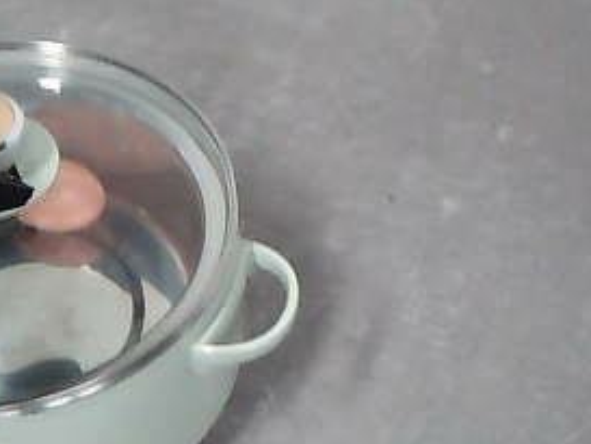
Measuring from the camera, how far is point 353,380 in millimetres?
579

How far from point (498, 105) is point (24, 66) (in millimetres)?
364

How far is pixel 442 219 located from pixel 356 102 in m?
0.123

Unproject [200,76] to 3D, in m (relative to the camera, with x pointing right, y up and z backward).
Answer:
(-0.072, 0.109, -0.745)

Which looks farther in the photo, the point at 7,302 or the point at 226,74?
the point at 226,74

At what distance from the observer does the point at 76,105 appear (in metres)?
0.542

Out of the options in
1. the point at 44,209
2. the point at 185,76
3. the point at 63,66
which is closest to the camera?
the point at 63,66

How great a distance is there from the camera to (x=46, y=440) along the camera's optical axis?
0.416 m

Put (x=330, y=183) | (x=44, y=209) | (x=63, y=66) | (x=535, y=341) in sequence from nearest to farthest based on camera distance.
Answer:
(x=63, y=66) < (x=44, y=209) < (x=535, y=341) < (x=330, y=183)

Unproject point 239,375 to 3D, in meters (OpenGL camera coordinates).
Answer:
(-0.033, -0.092, -0.575)

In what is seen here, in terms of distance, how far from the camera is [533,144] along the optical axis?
2.357 ft

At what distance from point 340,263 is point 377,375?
8.8 centimetres

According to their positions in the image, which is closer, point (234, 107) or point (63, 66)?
point (63, 66)

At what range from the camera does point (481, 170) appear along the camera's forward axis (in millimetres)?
700

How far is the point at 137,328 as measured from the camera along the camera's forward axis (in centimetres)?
54.7

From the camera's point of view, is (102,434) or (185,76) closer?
(102,434)

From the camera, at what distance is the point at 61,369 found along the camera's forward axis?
518mm

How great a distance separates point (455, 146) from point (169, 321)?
1.107ft

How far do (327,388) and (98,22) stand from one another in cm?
37.0

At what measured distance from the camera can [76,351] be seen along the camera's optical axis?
0.527 meters

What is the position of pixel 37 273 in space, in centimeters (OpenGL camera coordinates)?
(-15.4, -3.1, -57.7)

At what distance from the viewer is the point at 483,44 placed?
0.787 metres

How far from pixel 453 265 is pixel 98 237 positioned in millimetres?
230
